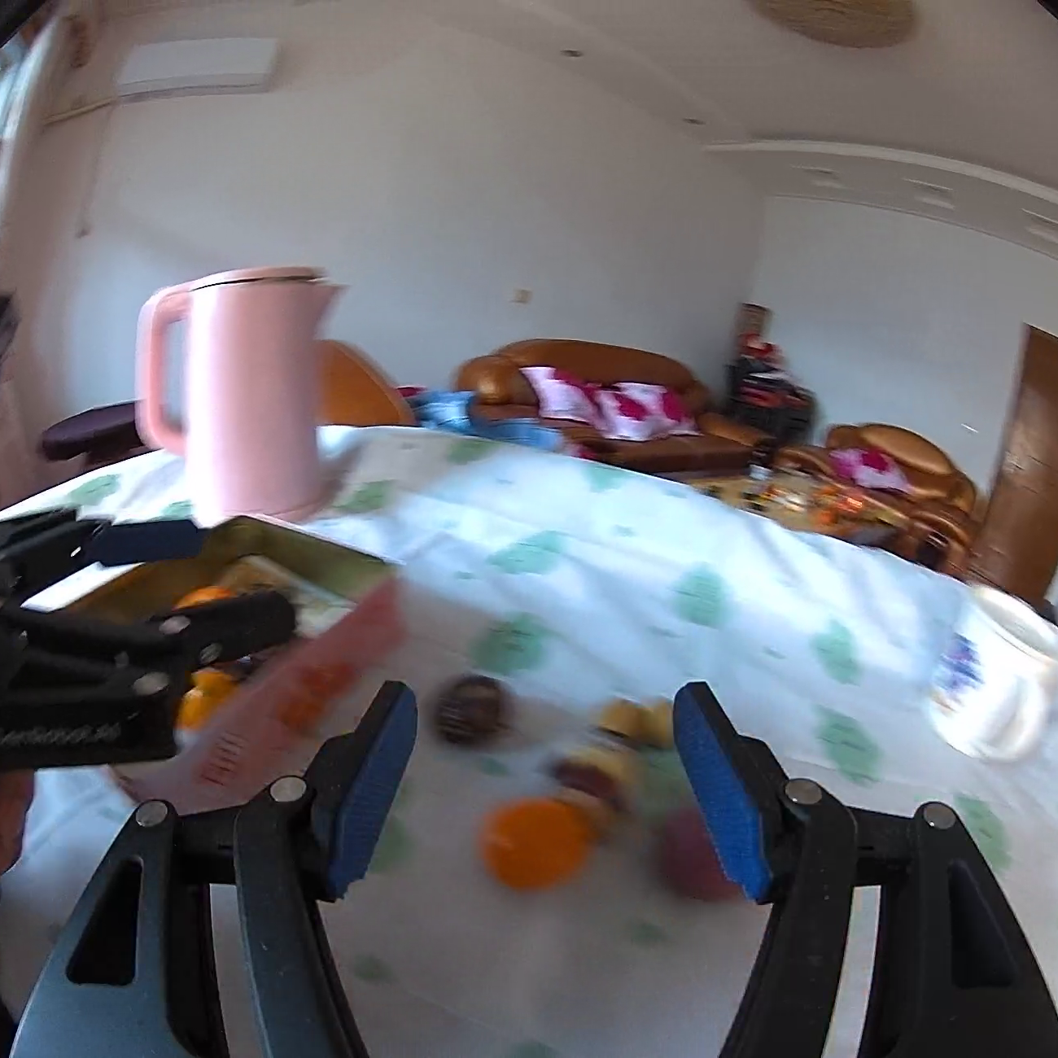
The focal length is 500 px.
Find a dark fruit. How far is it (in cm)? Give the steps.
Position in the image: (472, 709)
Edges: (431, 711), (512, 711)
Size in pixels = 512 - 431 = 81 px
Physical size ≈ 3.8 cm
Depth = focal length * physical size / size in pixels = 500 * 3.8 / 81 = 23.5 cm
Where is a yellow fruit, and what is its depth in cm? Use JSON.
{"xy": [635, 721], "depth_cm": 23.3}
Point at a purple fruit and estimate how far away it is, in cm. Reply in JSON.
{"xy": [692, 855], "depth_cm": 15.0}
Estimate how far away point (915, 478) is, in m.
2.77
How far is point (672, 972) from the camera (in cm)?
13.2
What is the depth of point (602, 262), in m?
2.95
